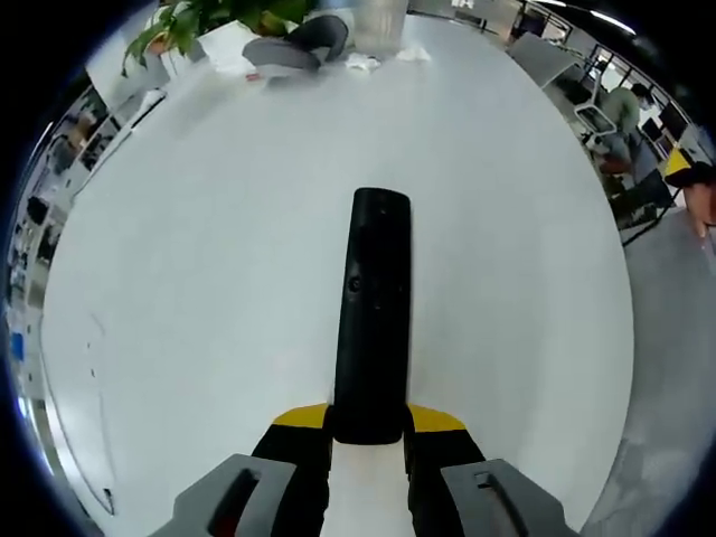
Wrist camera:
From where this photo was taken, how far away is the remote at column 373, row 313? The remote at column 373, row 313 lies at roughly 12.1cm from the camera.
Next: the spot at pixel column 300, row 143 or the spot at pixel column 332, row 397, which is closer to the camera? Of the spot at pixel column 300, row 143 and the spot at pixel column 332, row 397, the shallower in depth is the spot at pixel column 332, row 397.
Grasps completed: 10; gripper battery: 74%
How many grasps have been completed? A total of 10 grasps have been completed.
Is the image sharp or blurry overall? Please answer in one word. Blurry
In this picture, how far from the camera is the white table at column 201, row 291? In camera coordinates, the white table at column 201, row 291 has a depth of 14.0cm.
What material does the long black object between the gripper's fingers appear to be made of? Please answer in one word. Plastic
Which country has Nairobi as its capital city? Kenya
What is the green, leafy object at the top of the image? A plant
Can you estimate how far the spot at pixel column 307, row 322 is from the remote at column 373, row 313? The estimated distance from the spot at pixel column 307, row 322 to the remote at column 373, row 313 is 4.3cm.
